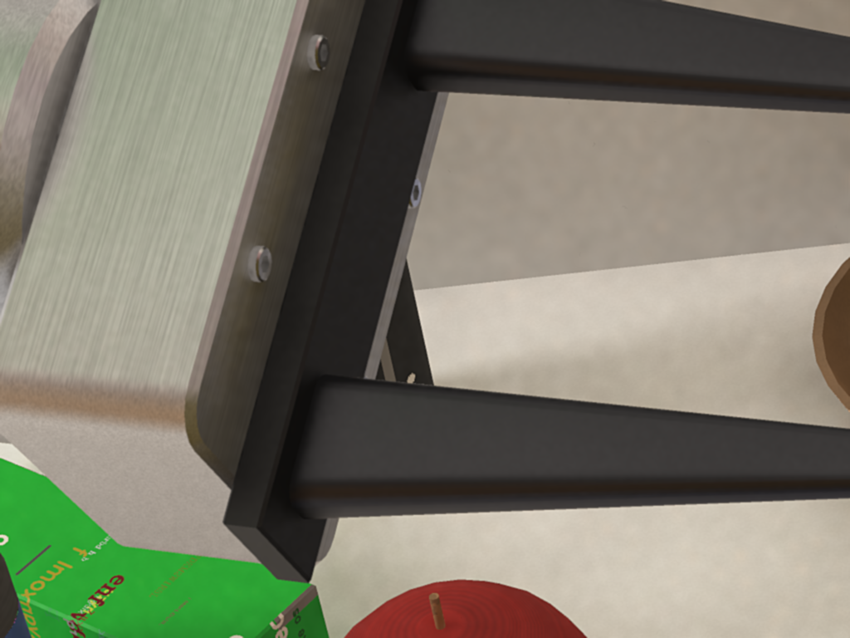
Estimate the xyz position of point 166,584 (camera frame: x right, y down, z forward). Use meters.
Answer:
(-0.073, 0.075, 0.859)

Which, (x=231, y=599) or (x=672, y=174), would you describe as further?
(x=672, y=174)

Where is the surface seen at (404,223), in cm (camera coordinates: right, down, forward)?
(-0.3, -1.5, 47.4)

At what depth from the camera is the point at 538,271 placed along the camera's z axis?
39.90 inches

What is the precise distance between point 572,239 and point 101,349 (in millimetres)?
596

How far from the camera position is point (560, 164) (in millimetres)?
988

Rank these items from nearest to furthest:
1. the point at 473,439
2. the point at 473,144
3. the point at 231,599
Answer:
the point at 473,439
the point at 231,599
the point at 473,144

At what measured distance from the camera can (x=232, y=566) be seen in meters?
0.86

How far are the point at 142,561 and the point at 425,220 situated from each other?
187 millimetres

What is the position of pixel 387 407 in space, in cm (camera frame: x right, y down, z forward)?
(-0.5, 1.2, 42.7)

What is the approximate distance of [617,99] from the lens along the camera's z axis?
0.45 metres

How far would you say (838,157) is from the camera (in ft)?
3.21

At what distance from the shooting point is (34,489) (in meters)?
0.91

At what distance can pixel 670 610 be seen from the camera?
86.9cm

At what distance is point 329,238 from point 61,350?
1.70 inches

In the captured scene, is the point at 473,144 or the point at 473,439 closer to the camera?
the point at 473,439

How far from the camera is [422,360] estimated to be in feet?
3.06

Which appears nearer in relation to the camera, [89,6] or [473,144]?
[89,6]

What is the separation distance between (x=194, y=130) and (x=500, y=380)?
0.55 meters

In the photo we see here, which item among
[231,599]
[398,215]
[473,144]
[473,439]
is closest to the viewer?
[473,439]

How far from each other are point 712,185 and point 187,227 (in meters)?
0.58

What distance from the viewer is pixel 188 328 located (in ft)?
1.36

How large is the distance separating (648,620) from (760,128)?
18.8cm
